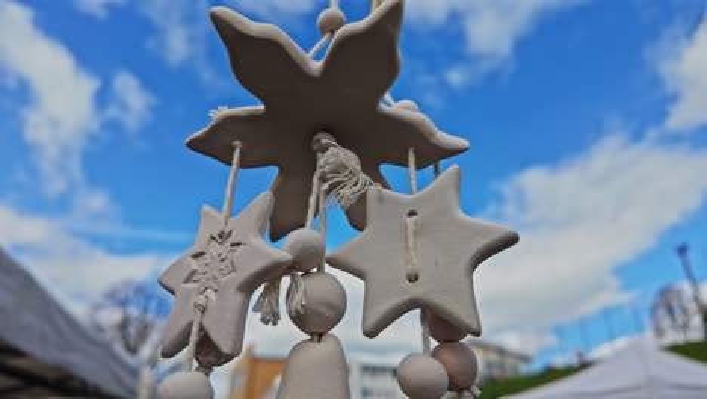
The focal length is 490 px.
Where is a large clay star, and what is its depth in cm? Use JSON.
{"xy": [426, 251], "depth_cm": 20.1}
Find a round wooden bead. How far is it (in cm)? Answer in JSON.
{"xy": [321, 304], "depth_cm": 19.3}
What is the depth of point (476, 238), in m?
0.20
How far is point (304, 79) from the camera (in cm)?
21.9
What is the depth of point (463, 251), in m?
0.20
